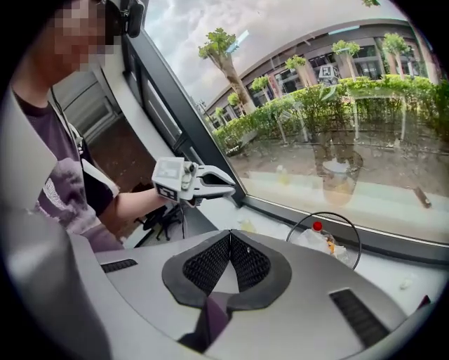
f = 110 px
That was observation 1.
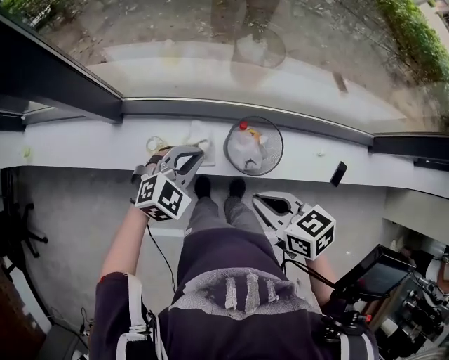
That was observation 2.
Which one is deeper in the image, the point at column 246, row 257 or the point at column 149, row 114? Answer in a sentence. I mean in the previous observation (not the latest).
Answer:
Of the two, the point at column 149, row 114 and the point at column 246, row 257, the farther is the point at column 149, row 114.
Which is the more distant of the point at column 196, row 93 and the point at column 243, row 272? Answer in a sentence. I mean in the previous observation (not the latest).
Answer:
Of the point at column 196, row 93 and the point at column 243, row 272, the one sitting further away is the point at column 196, row 93.
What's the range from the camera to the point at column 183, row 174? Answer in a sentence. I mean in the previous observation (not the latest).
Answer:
In camera coordinates, the point at column 183, row 174 has a depth of 23.7 centimetres.
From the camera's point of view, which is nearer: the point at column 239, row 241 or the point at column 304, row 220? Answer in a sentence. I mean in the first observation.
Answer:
From the camera's viewpoint, the closer of the point at column 239, row 241 and the point at column 304, row 220 is the point at column 239, row 241.
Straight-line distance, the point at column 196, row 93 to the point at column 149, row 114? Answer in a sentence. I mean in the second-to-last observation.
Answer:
The real-world distance between the point at column 196, row 93 and the point at column 149, row 114 is approximately 92.2 centimetres.
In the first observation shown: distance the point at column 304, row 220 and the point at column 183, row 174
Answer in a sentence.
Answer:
Taking depth into account, the point at column 304, row 220 and the point at column 183, row 174 are 55.1 centimetres apart.
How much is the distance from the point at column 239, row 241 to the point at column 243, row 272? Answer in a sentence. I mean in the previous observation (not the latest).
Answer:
The 3D distance between the point at column 239, row 241 and the point at column 243, row 272 comes to 2.4 centimetres.
